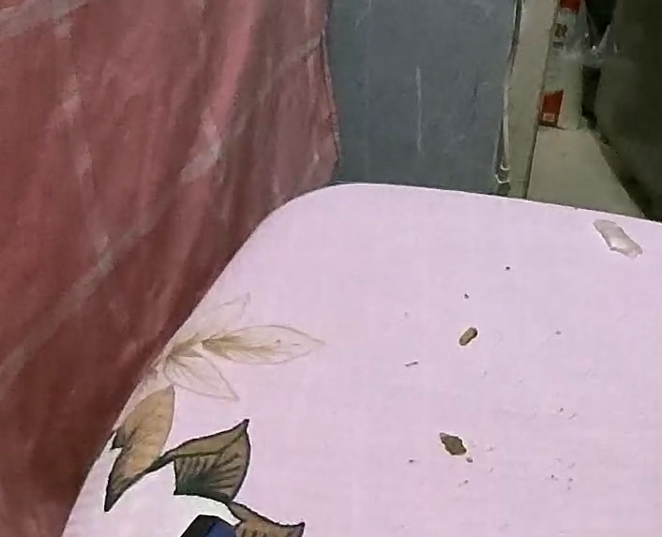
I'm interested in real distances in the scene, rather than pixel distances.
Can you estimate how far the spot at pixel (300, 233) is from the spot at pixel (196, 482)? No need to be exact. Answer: 5in
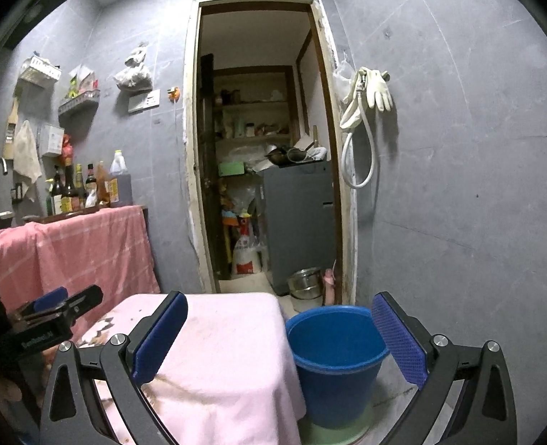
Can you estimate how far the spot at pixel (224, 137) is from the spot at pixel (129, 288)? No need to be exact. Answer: 71in
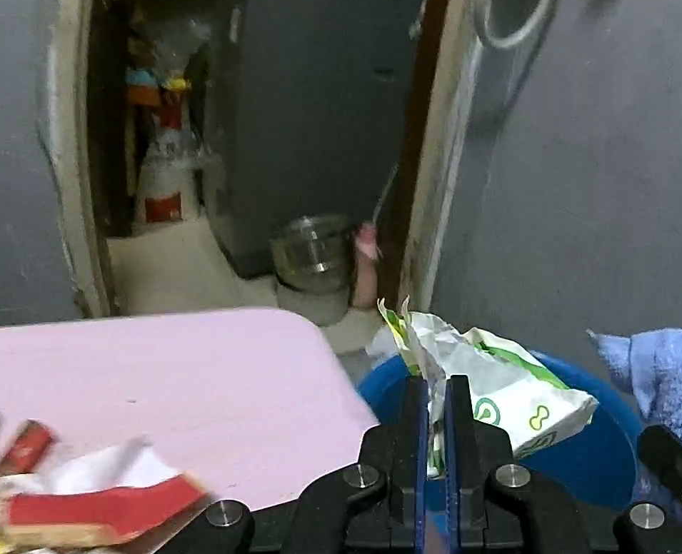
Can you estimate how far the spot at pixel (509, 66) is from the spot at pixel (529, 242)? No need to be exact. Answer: 15in
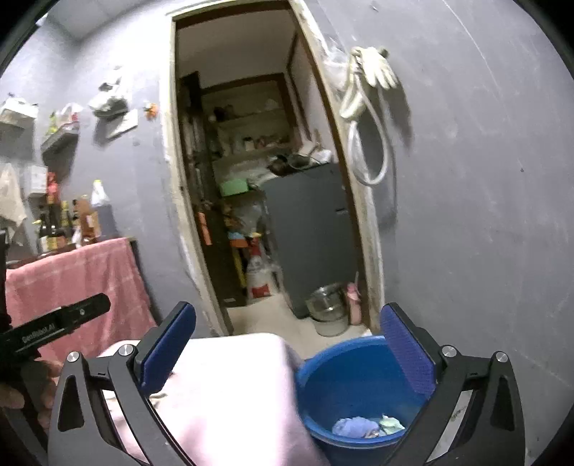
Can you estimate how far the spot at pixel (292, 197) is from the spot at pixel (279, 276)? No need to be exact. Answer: 25in
